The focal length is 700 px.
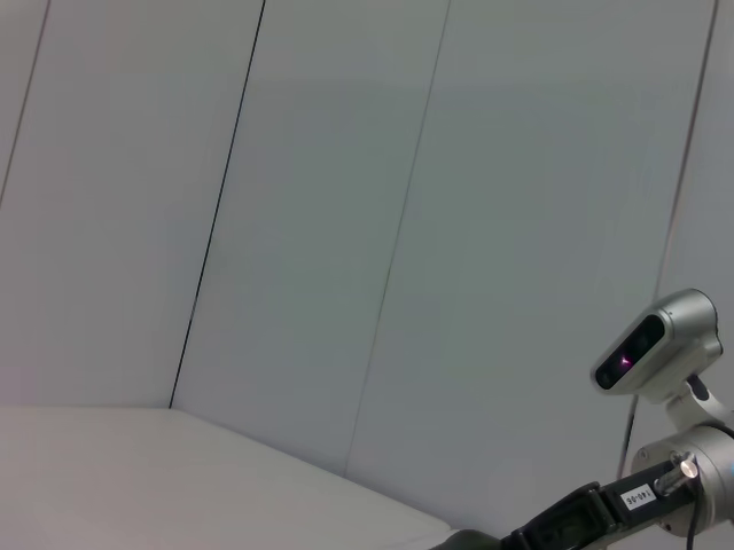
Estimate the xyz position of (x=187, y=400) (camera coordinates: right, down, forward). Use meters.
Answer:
(-0.307, 0.217, 1.256)

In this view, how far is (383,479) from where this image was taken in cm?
102.0

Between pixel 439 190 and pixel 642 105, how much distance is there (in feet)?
0.968

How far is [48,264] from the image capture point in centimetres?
103.1

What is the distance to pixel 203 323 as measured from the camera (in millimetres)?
1265

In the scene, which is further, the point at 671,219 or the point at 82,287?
the point at 82,287

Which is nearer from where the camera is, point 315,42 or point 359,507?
point 359,507

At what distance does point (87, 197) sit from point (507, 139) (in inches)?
24.84

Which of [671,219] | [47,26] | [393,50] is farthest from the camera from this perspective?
[393,50]

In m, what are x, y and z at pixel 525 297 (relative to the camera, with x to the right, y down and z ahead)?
(0.225, 0.024, 0.946)

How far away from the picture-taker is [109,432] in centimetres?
99.2

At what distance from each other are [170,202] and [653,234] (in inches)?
30.04

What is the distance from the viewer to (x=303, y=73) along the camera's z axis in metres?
1.232

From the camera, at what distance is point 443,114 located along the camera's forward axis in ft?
3.491

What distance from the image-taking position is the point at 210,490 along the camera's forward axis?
0.832m

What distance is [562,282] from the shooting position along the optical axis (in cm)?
92.2

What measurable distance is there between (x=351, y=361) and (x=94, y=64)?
0.587 meters

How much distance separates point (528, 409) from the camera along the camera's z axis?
919 mm

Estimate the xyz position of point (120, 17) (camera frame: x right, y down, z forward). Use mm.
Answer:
(-362, -399, 1072)

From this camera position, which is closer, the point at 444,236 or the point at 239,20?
the point at 444,236

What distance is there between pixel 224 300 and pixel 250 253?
98 millimetres

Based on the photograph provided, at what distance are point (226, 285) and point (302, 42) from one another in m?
0.452

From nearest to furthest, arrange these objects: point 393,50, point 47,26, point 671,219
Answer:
point 671,219, point 47,26, point 393,50
